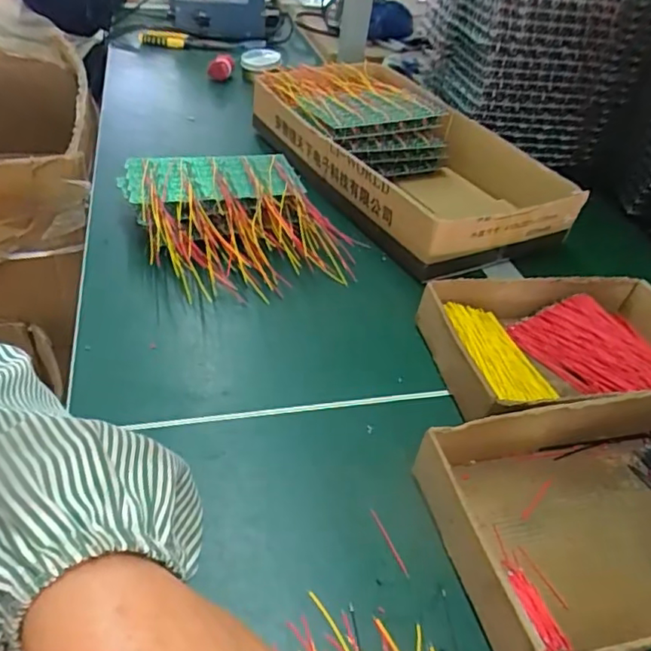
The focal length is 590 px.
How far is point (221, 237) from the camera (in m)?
0.570
